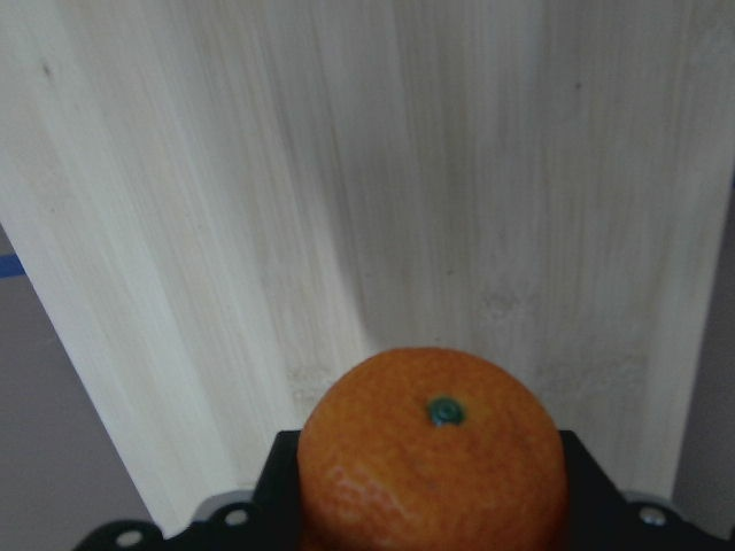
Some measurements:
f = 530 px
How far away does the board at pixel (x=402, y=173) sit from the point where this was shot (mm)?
166 mm.

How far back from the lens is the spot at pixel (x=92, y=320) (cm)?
21.6 cm.

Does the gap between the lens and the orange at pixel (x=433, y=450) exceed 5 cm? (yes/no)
Yes.

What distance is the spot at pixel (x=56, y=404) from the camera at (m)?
0.254 m.

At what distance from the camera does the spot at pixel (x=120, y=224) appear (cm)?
19.1 cm.

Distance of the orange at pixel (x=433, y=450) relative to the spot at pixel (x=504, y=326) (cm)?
8.0 cm.

